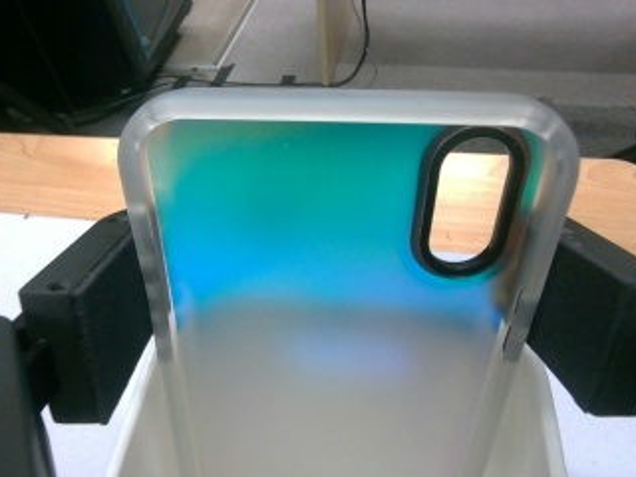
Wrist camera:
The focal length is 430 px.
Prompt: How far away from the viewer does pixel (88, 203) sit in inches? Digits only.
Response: 12.2

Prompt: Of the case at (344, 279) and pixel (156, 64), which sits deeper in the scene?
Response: pixel (156, 64)

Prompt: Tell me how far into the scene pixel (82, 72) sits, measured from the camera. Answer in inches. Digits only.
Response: 52.4

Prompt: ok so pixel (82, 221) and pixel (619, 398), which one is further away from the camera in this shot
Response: pixel (82, 221)

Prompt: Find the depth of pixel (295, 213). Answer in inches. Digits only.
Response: 2.9

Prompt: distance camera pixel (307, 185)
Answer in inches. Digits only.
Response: 2.9

